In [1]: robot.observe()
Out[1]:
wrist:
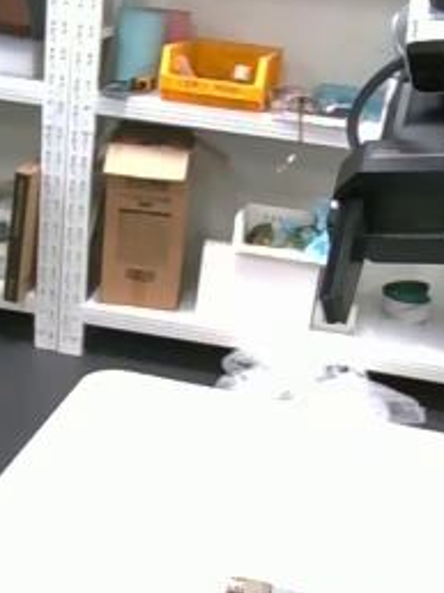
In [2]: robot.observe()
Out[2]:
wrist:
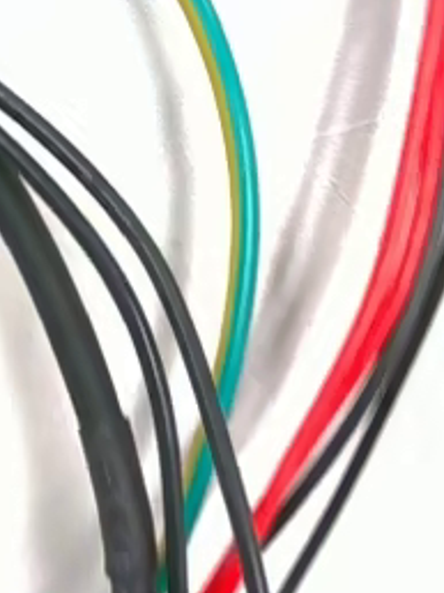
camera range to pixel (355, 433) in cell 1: 1.12 m
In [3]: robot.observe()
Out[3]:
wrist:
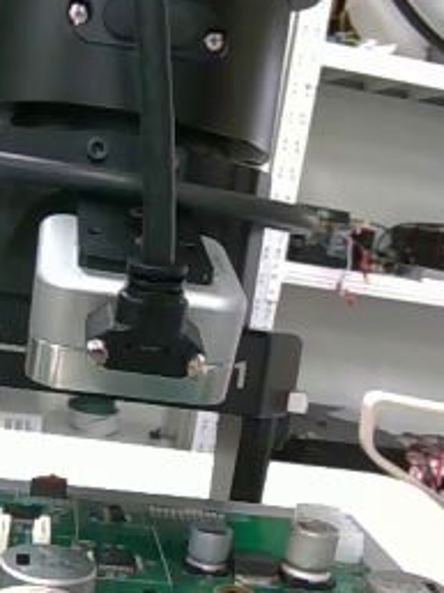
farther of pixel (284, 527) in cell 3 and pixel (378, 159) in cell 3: Pixel (378, 159) in cell 3
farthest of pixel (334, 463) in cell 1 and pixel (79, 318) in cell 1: Pixel (79, 318) in cell 1
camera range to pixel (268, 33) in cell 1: 2.87 m
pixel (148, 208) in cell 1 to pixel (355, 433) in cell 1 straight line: 1.70 m
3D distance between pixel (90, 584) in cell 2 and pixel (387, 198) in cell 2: 0.07 m
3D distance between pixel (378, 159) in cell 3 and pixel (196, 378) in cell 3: 2.74 m
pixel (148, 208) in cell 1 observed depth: 2.72 m
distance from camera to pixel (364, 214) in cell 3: 2.85 m
